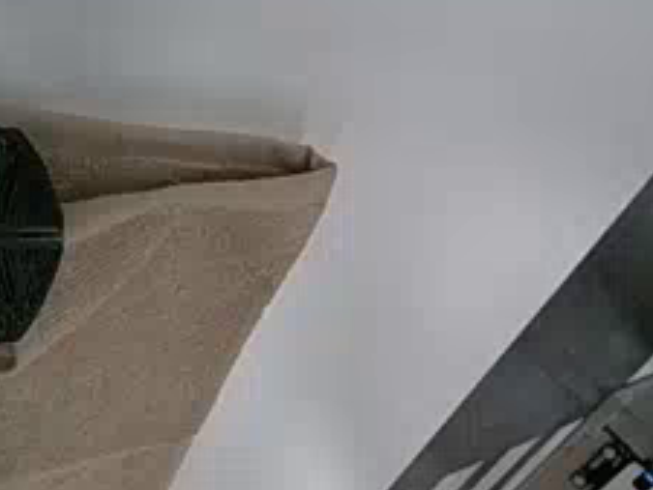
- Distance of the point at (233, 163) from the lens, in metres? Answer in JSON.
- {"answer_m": 0.289}
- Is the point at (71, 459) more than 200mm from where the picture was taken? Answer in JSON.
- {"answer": true}
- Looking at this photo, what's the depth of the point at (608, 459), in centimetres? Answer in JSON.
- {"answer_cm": 783.5}
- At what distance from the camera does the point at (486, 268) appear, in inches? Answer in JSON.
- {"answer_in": 20.4}
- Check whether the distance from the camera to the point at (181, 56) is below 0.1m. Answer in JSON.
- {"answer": false}
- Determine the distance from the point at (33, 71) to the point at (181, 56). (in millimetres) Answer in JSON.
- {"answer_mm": 56}
